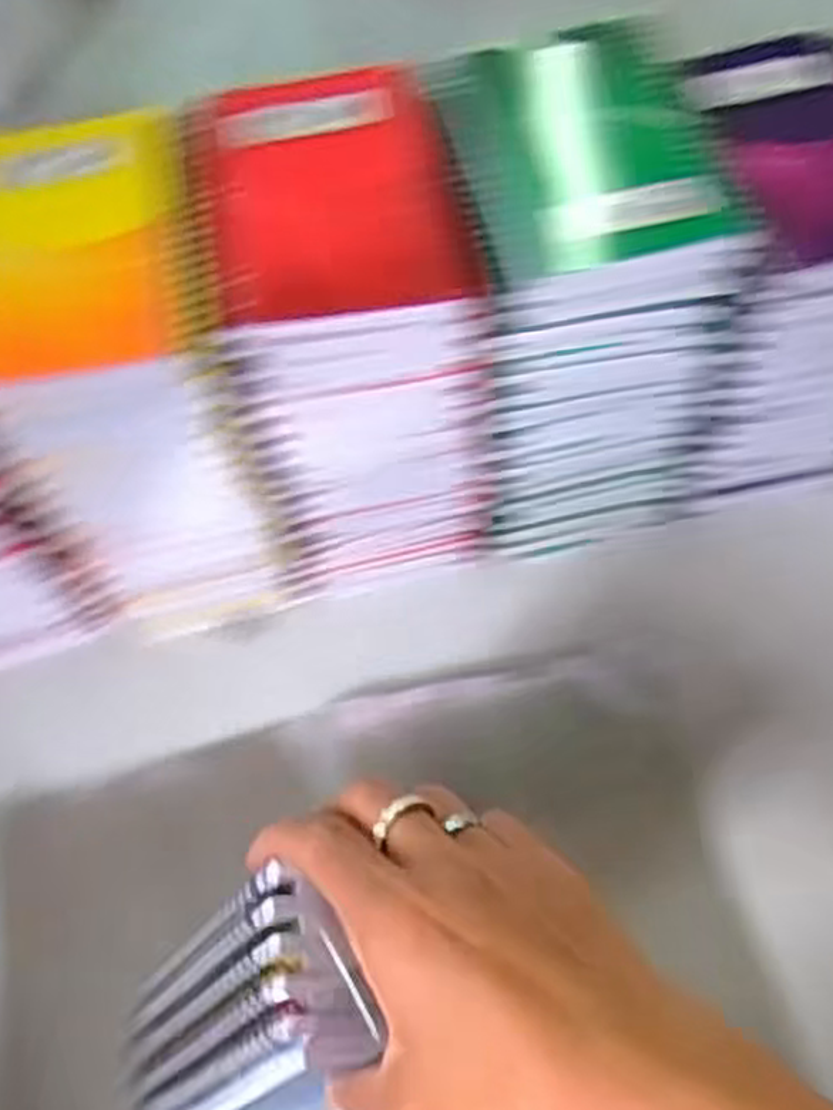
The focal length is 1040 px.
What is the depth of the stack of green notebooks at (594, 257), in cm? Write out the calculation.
Edge pixels: (577, 27), (642, 527)
True size ≈ 23.6 cm
Apparent size = √((642 - 577)² + (527 - 27)²) = 504 px
Distance from the camera = focal length × true size / apparent size = 1040 × 23.6 / 504 = 48.7 cm
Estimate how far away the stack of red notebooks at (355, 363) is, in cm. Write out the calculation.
Edge pixels: (308, 76), (413, 572)
True size ≈ 22.9 cm
Apparent size = √((413 - 308)² + (572 - 76)²) = 507 px
Distance from the camera = focal length × true size / apparent size = 1040 × 22.9 / 507 = 47.0 cm
